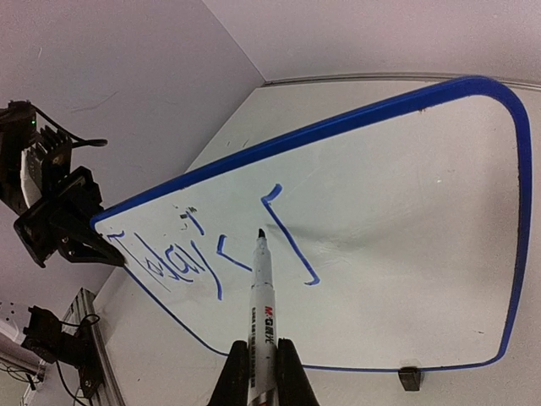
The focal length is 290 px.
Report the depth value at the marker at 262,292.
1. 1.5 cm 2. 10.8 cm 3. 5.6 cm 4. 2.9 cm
2.
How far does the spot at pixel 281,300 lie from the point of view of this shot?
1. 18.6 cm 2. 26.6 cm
1.
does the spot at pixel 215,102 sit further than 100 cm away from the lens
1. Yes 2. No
2.
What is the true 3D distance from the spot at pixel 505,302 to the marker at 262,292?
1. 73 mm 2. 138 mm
2.
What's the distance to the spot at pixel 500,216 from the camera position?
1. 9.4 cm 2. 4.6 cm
1.
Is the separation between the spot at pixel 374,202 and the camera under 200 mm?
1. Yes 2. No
1.
